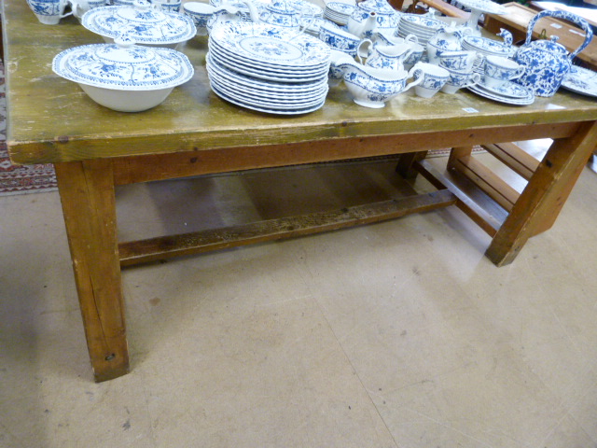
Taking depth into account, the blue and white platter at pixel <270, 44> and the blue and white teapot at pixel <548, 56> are 0.82 m apart.
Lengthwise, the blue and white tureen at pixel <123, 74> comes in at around 0.27 m.
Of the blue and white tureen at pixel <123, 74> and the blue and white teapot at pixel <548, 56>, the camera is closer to the blue and white tureen.
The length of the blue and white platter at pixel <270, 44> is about 0.27 m.
